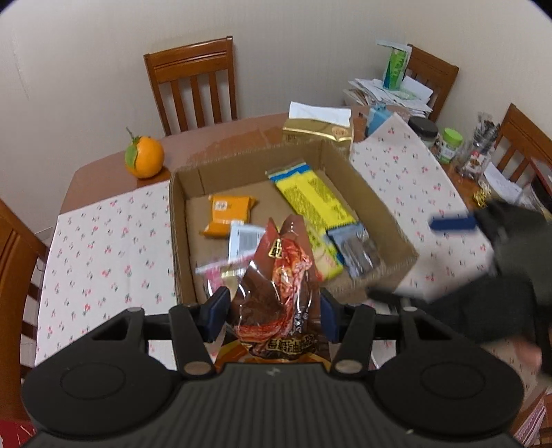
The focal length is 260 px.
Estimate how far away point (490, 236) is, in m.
0.13
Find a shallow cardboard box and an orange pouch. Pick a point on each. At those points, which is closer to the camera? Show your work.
Shallow cardboard box: at (240, 173), depth ≈ 39.8 cm
Orange pouch: at (227, 209), depth ≈ 34.0 cm
Compare the depths: 34.0 < 39.8
Answer: orange pouch
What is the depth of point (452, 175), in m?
0.47
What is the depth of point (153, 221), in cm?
38.8
